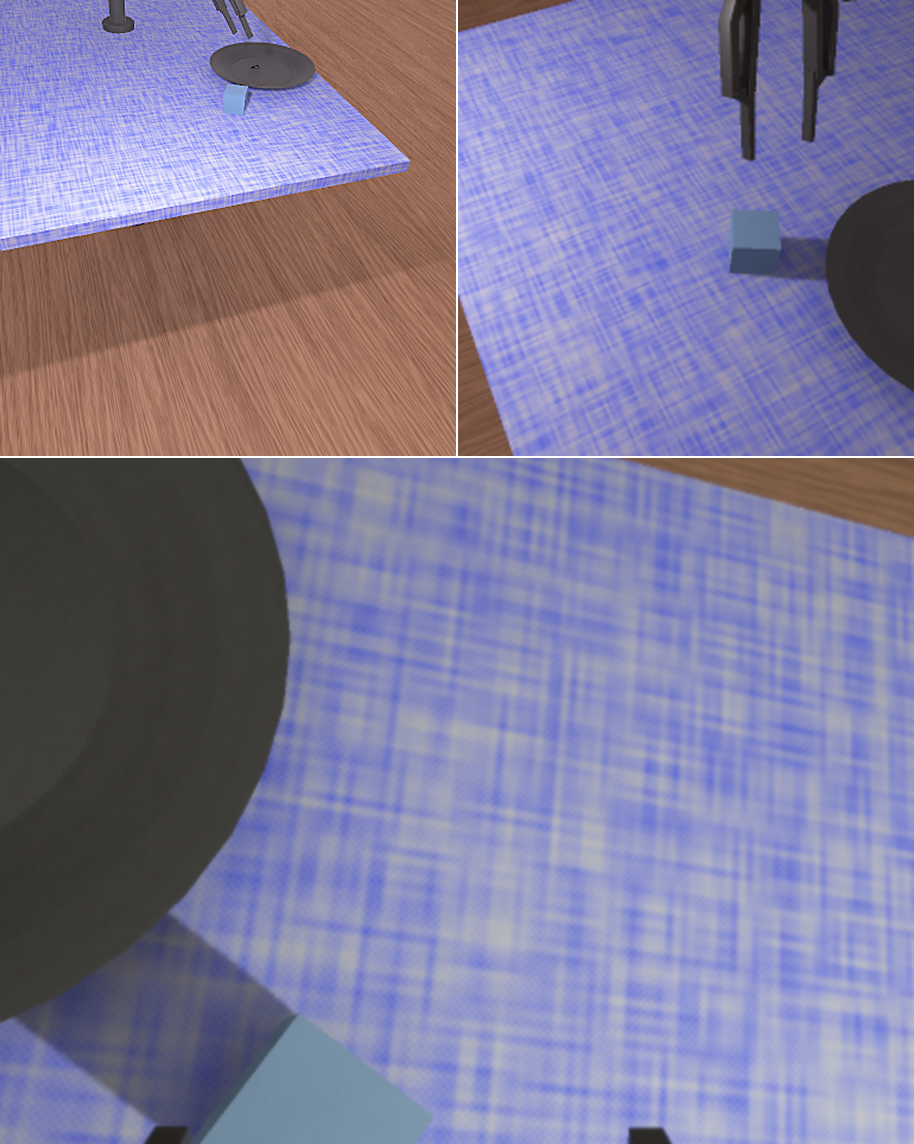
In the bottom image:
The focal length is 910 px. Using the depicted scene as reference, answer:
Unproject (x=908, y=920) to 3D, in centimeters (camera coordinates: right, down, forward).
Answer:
(18.0, 4.8, 36.7)

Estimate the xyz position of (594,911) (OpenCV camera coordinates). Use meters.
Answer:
(0.050, 0.040, 0.331)

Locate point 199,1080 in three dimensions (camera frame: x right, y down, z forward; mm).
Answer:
(-81, 87, 280)

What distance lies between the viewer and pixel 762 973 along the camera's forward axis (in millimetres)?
343

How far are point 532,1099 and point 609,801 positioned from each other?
11.2 cm

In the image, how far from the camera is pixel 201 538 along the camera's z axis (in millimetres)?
312

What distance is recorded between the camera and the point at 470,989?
12.26 inches

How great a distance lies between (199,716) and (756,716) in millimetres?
219

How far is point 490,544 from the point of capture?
1.182ft

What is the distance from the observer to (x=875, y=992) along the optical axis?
35.4cm

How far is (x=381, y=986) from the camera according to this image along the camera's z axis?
0.30m

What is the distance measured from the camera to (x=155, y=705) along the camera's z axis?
29.9 cm

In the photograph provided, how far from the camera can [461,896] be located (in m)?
0.32

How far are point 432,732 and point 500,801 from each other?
0.116ft

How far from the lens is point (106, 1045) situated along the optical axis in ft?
0.90
